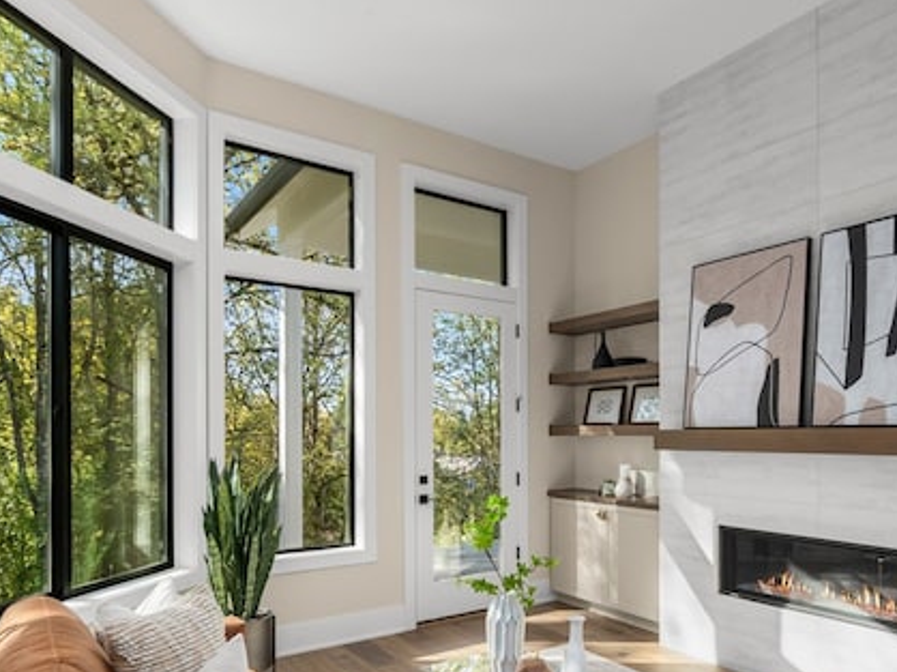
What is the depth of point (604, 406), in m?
5.082
